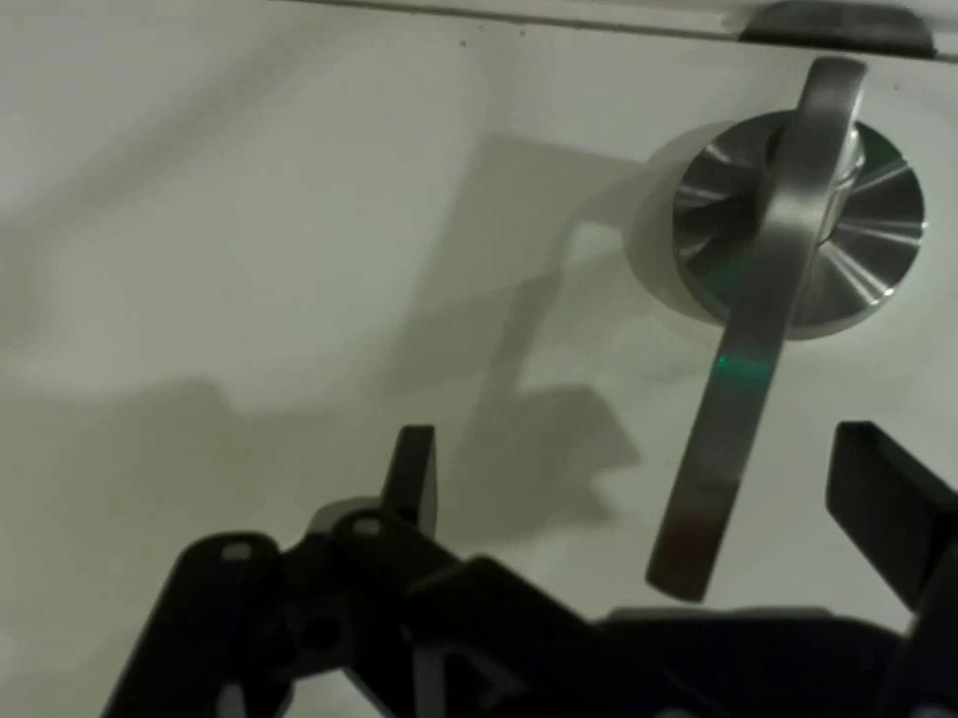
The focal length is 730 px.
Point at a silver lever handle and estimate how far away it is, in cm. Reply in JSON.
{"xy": [807, 180], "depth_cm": 15.8}
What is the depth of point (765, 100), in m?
0.236
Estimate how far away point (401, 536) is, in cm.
11.3
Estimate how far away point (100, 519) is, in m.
0.256
